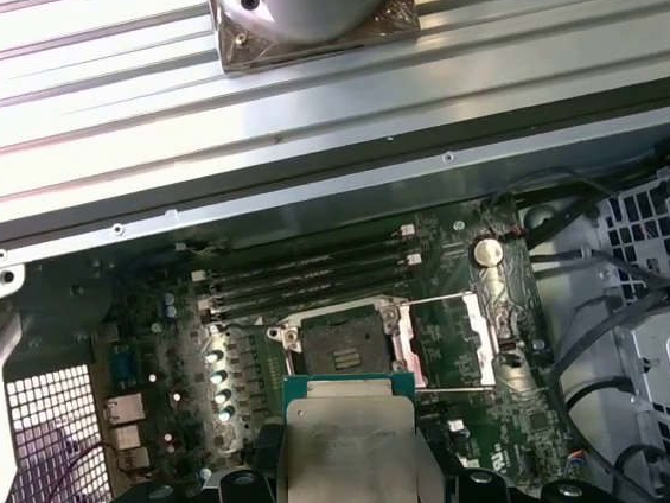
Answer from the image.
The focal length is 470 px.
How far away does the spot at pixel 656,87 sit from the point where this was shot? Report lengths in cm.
19.6 cm

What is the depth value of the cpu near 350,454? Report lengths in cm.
15.3 cm

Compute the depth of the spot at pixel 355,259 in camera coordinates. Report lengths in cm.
33.6 cm

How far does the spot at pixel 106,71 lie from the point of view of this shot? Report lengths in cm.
37.6 cm

